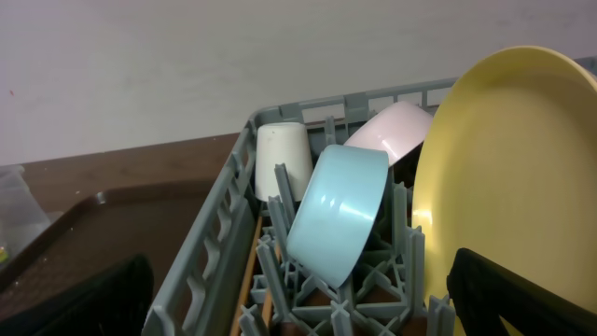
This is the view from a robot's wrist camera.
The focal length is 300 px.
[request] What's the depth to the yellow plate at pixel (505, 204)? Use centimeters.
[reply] The z-distance from the camera to the yellow plate is 19.1 centimeters.
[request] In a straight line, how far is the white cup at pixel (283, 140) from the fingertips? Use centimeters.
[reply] Measured at the fingertips, my distance to the white cup at pixel (283, 140) is 24.4 centimeters.
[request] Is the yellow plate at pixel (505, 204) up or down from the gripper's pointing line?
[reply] For pointing at the yellow plate at pixel (505, 204), the required vertical shift in the gripper's own frame is down.
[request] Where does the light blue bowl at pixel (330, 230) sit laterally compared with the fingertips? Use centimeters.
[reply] The left/right displacement of the light blue bowl relative to the tool tip is 2.3 centimeters to the right.
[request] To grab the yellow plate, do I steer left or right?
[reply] In this image, the yellow plate sits on the gripper's right.
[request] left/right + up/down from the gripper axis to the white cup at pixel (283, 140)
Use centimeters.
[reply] The in-plane displacement from the gripper axis to the white cup at pixel (283, 140) amounts to 1.5 centimeters to the left and 4.0 centimeters down.
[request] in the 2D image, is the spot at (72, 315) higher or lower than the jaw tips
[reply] In the 2D image, the spot at (72, 315) appears lower than the jaw tips.
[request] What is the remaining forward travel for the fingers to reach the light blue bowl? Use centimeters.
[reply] Looking down the gripper's axis, the fingertips are behind the light blue bowl by 9.8 centimeters.
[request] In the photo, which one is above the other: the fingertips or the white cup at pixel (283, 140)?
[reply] In the photo, the white cup at pixel (283, 140) is above the fingertips.
